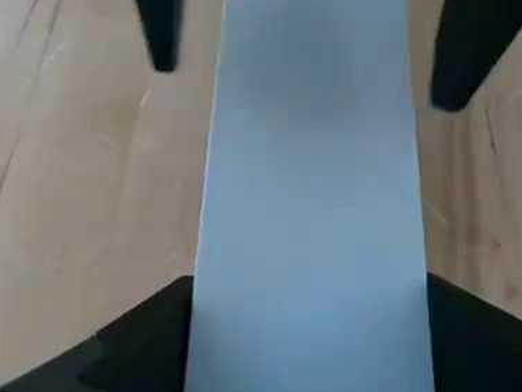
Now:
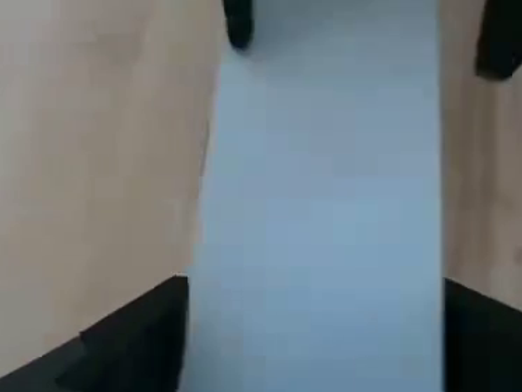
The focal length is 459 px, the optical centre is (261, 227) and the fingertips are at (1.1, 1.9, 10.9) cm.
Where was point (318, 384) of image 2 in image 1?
[310, 383]
